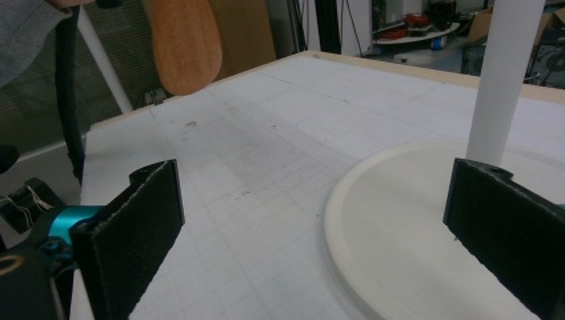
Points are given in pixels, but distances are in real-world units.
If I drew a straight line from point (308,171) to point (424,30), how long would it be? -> Around 2.94 m
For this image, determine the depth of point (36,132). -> Around 2.47 m
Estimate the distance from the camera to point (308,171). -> Around 0.31 m
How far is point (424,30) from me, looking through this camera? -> Around 2.66 m
